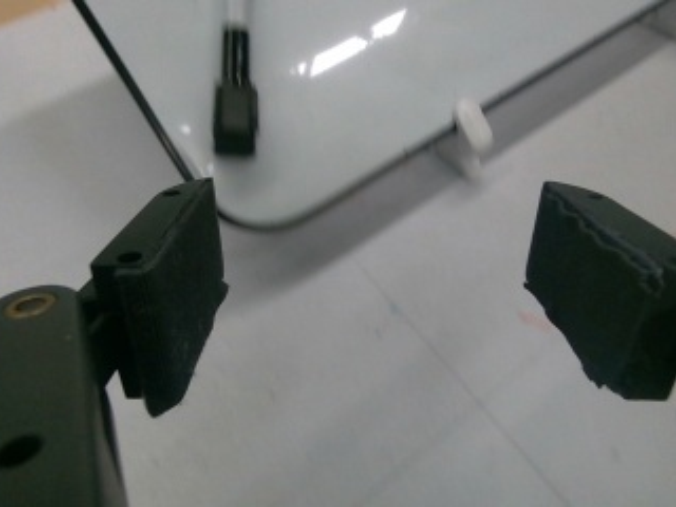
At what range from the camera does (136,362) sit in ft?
0.264

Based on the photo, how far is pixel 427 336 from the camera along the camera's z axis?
0.603 ft

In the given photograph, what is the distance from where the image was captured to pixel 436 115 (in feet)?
0.647

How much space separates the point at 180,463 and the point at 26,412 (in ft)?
0.416

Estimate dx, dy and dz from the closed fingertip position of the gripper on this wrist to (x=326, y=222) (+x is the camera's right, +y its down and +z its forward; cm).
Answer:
(-1.3, -1.0, 11.0)

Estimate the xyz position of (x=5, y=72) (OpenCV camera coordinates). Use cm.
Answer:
(-21.4, -11.6, 29.7)

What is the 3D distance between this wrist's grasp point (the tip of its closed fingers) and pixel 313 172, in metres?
0.081

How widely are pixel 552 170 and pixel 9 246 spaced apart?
0.876ft

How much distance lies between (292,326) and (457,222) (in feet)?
0.291

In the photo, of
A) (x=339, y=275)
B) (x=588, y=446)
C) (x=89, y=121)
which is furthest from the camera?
(x=89, y=121)

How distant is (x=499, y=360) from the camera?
0.176 metres

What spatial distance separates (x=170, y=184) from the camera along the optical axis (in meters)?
0.237

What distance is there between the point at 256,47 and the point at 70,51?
0.669ft

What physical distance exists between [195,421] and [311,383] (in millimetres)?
46

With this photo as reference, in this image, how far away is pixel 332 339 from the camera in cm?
18.7

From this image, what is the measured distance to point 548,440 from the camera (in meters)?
0.160

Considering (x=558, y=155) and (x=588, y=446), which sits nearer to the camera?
(x=588, y=446)

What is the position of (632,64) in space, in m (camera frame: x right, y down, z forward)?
(0.169, -0.109, 0.257)

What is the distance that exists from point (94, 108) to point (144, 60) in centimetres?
13.6

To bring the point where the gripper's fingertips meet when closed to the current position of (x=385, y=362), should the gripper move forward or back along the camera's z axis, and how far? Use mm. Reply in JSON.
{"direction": "forward", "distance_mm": 72}

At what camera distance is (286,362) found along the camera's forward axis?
0.601 feet

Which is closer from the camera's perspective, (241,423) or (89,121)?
(241,423)

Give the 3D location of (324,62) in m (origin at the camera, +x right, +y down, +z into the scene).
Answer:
(-0.005, -0.076, 0.181)

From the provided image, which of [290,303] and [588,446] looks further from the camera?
[290,303]

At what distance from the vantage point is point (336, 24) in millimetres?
182

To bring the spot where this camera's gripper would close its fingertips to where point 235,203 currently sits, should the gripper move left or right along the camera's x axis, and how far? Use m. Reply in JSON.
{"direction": "left", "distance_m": 0.046}

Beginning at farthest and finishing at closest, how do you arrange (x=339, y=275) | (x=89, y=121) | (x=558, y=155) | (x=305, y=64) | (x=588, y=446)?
(x=89, y=121) → (x=558, y=155) → (x=339, y=275) → (x=305, y=64) → (x=588, y=446)
